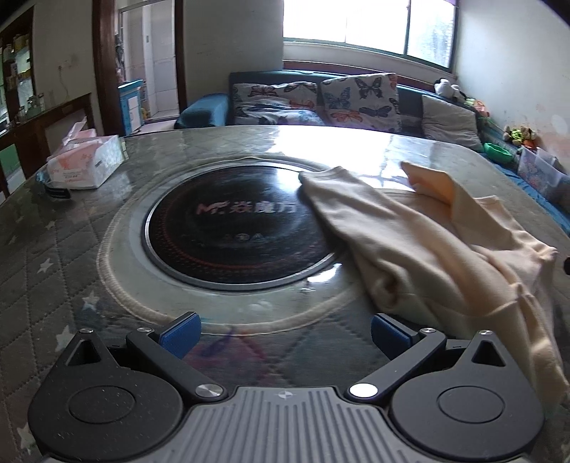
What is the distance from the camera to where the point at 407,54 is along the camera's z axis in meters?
2.09

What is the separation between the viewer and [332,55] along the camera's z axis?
81.39 inches

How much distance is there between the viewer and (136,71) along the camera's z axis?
2.91m

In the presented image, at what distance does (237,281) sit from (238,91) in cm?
183.2

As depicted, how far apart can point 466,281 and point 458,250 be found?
2.9 cm

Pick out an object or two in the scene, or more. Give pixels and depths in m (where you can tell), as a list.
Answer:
- round black hotplate (232, 228): 0.263 m
- cream garment (428, 256)
- tissue box (86, 164): 0.302 m

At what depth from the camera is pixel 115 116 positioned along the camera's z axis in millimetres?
1865

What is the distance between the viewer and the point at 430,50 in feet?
6.61

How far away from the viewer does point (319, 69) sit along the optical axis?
1.96 meters

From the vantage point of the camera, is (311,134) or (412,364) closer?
(412,364)

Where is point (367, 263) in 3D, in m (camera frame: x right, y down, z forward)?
(0.067, 0.010, 0.211)

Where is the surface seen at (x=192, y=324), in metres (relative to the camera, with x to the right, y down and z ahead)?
(-0.045, 0.035, 0.119)

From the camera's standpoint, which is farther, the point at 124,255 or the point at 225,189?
the point at 225,189

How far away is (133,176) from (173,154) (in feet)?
0.30

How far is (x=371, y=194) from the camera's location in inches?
11.81

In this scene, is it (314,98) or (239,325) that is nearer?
(239,325)

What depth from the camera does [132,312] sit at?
176mm

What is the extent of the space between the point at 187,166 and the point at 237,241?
0.666ft
